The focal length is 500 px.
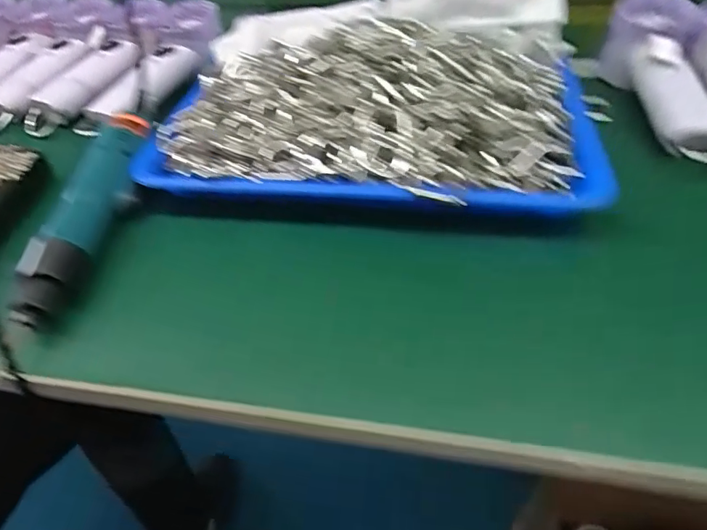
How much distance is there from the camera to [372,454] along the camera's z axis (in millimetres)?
679

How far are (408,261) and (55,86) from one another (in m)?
0.373

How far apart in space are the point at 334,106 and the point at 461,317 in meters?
0.211

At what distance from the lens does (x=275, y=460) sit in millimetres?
715

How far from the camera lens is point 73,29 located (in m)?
0.515

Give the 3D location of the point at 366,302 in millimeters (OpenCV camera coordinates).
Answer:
(11, 33, 430)

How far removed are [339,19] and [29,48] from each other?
1.103 ft

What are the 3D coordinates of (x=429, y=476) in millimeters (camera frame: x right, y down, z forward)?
(102, 285, 670)

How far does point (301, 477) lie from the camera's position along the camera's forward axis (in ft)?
2.303

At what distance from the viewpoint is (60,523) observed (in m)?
0.625

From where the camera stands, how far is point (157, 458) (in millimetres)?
720

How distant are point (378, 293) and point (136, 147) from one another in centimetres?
22.0

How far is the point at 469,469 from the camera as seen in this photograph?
2.163 ft

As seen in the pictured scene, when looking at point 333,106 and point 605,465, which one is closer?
point 605,465

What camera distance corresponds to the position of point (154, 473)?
2.346ft

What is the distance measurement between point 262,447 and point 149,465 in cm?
16.7

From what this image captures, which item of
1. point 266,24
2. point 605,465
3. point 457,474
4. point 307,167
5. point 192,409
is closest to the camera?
point 605,465

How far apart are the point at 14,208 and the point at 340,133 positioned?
0.812ft

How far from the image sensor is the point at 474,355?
46.5 centimetres

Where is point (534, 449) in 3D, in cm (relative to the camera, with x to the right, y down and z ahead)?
(8.0, 8.2, 22.3)

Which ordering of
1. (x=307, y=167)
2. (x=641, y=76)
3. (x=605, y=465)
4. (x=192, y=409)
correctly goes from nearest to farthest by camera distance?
(x=605, y=465) → (x=192, y=409) → (x=307, y=167) → (x=641, y=76)

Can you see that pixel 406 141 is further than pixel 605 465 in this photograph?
Yes

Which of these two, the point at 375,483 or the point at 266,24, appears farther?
the point at 375,483
